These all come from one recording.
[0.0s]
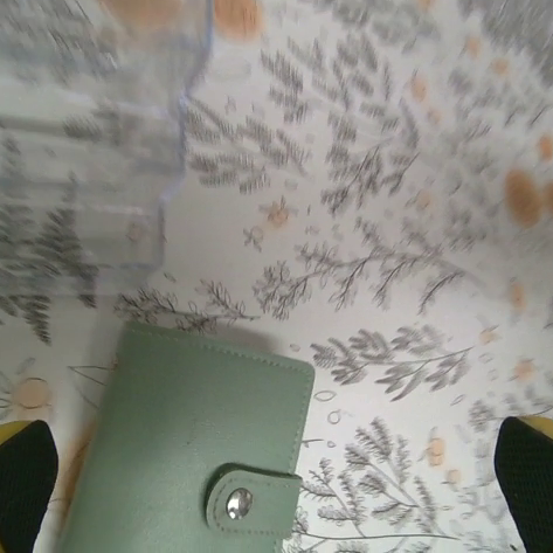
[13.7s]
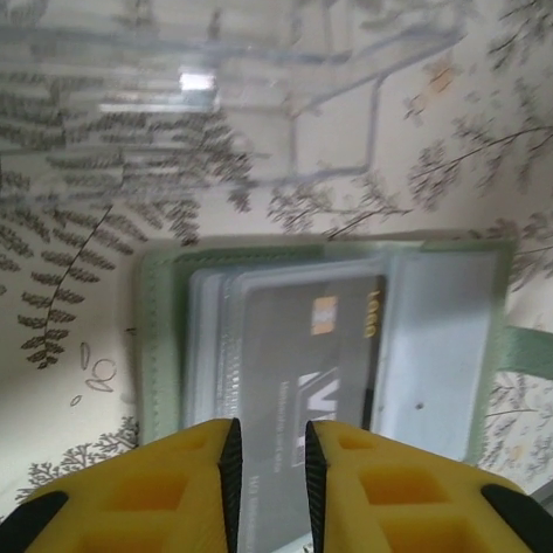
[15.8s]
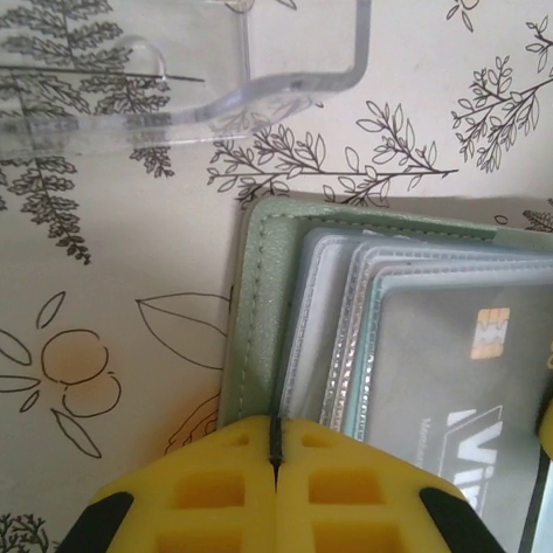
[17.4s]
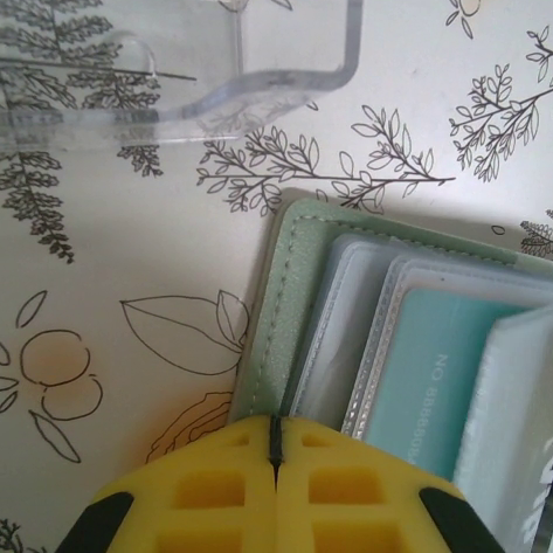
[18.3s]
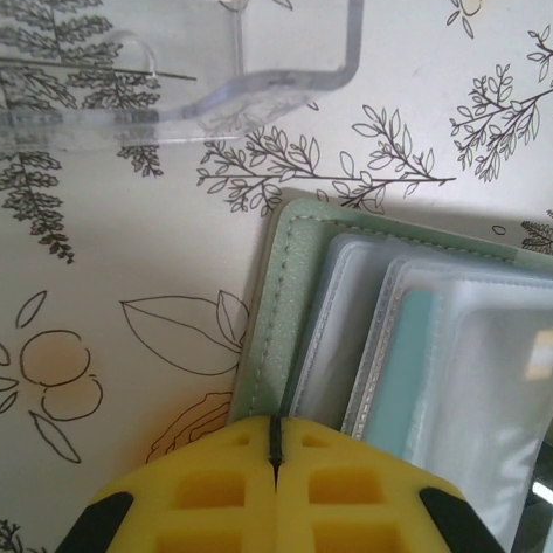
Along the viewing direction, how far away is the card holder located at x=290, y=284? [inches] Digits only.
3
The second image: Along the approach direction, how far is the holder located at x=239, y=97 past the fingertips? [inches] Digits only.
2
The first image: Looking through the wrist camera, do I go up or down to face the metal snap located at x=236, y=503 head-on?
down
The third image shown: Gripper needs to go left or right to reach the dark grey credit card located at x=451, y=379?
right
